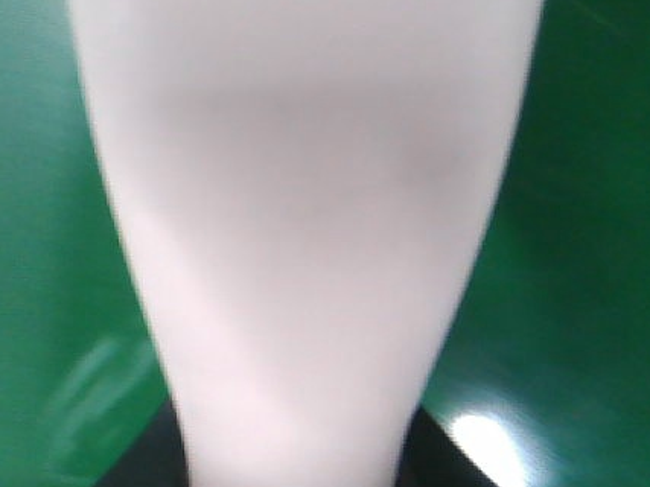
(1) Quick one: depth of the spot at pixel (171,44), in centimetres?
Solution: 7.4 centimetres
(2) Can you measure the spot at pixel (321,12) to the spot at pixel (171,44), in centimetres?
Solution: 1.5 centimetres
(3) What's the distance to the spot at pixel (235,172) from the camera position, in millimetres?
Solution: 75 millimetres
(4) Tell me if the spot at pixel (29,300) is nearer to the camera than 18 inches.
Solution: yes
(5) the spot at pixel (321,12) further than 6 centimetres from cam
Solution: yes
